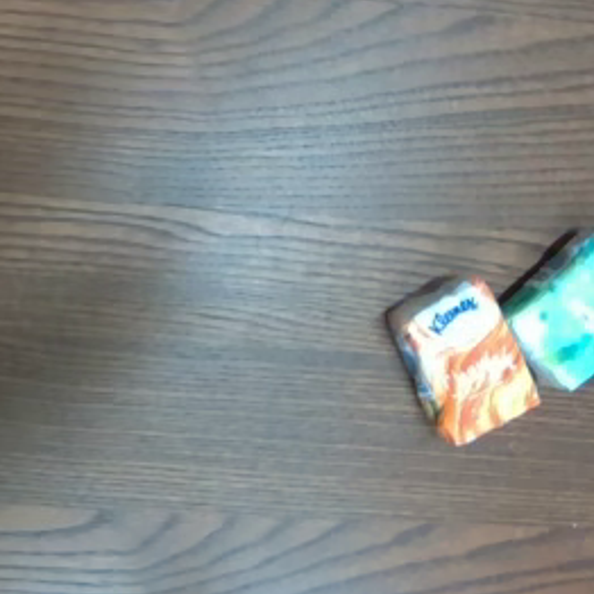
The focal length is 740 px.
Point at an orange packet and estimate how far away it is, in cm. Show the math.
Position in the image: (461, 352)
Edge pixels: (424, 288), (497, 426)
Apparent span = √((497 - 424)² + (426 - 288)²) = 156 px
Real span ≈ 8.0 cm
Depth = focal length × real span / apparent span = 740 × 8.0 / 156 = 37.9 cm
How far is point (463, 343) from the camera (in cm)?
37.6
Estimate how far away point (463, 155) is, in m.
0.408
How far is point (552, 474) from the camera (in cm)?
41.1
